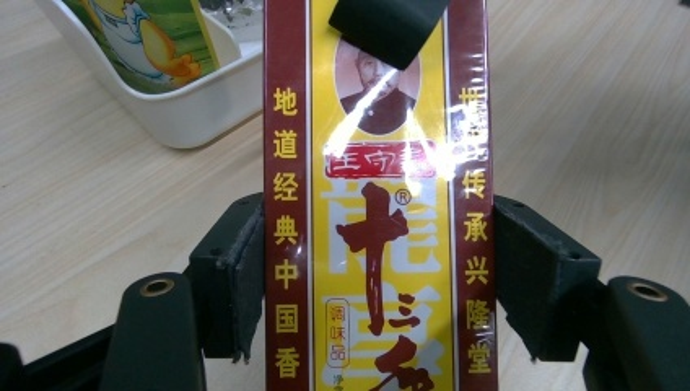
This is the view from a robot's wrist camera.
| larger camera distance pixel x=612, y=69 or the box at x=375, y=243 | pixel x=612, y=69 |
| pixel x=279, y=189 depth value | 8.0 centimeters |
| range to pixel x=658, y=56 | 30.8 centimeters |
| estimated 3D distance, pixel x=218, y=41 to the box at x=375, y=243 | 16.7 centimeters |
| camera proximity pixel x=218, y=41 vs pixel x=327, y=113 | pixel x=327, y=113 |
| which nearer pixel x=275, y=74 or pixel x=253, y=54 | pixel x=275, y=74 |
